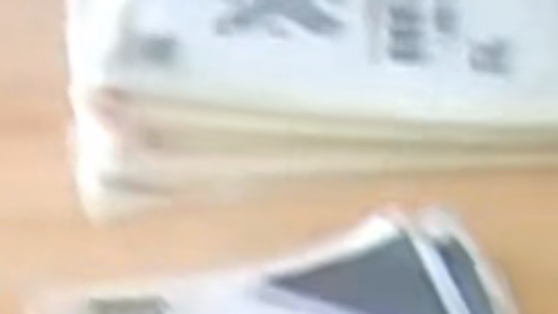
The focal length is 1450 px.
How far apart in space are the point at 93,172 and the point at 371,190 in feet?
0.502

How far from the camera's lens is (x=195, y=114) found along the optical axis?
0.796 meters

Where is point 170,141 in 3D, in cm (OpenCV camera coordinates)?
(-5.9, -0.9, 79.4)

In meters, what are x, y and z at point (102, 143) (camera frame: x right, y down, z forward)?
(-0.097, -0.007, 0.798)

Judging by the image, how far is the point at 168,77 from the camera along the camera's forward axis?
808 mm

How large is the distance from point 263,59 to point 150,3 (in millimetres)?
85

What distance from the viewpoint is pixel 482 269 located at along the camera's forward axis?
0.720 metres

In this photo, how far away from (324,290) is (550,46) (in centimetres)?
20.3

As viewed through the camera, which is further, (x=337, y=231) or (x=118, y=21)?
(x=118, y=21)

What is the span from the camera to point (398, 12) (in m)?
0.849

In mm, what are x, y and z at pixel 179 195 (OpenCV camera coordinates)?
(-54, 21, 790)

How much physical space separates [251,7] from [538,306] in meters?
0.257

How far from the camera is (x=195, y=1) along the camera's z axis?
0.863m

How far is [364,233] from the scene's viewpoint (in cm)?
74.2

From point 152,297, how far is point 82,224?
3.62 inches

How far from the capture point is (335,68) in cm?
81.5

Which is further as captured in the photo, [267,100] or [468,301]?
[267,100]

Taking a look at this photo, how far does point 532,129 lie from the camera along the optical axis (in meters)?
0.773

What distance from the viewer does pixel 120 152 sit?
0.795 m

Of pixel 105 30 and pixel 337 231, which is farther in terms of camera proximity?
pixel 105 30

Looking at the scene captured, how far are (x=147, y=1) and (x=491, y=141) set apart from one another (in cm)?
22.6
